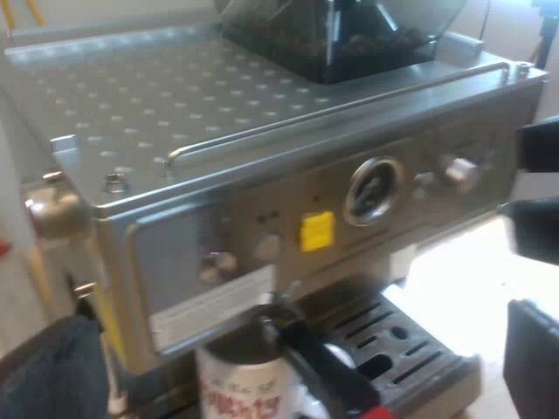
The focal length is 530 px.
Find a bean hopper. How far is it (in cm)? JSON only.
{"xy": [349, 30], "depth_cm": 31.2}
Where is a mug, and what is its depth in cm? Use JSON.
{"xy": [240, 388], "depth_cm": 36.9}
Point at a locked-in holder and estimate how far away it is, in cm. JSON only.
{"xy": [319, 367], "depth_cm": 30.1}
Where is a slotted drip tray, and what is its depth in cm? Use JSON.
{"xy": [410, 349], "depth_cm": 49.6}
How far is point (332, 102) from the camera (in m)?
0.296
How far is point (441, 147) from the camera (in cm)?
31.5
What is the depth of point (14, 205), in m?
0.677
